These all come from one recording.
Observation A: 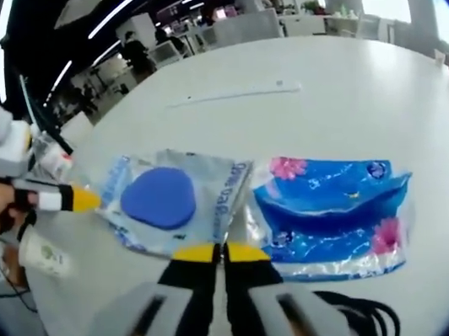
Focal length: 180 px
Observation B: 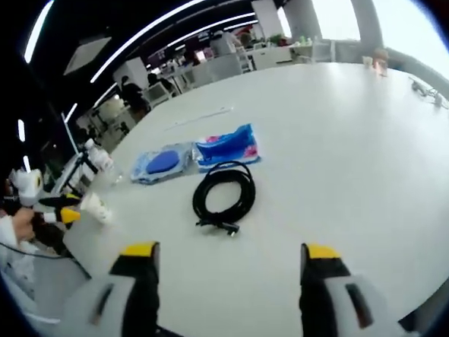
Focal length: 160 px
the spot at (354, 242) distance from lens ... 5.0 inches
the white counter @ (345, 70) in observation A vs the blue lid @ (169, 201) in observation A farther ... the white counter
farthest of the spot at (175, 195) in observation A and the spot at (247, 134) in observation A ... the spot at (247, 134) in observation A
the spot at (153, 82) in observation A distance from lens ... 26.3 inches
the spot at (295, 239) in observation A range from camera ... 4.7 inches
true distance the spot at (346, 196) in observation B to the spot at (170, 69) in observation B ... 157.1 inches
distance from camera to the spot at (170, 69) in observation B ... 120.0 inches
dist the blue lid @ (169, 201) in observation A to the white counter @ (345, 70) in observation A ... 16.7 inches
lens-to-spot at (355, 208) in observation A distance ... 3.8 inches
